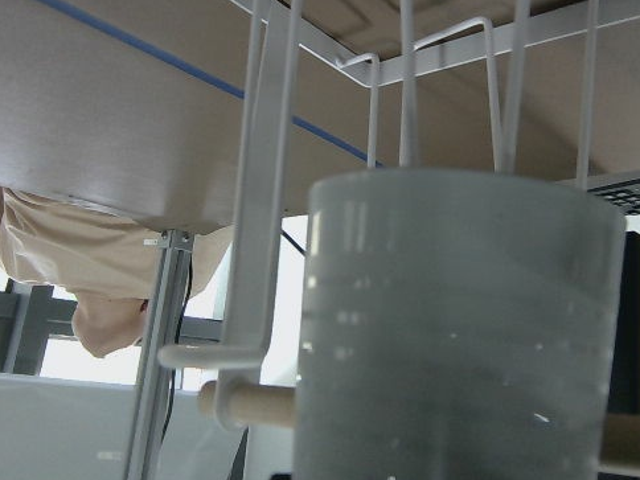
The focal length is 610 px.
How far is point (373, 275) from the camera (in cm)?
11.3
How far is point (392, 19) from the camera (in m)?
0.28
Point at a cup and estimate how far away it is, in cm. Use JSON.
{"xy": [462, 340], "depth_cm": 10.6}
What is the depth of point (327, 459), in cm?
11.5
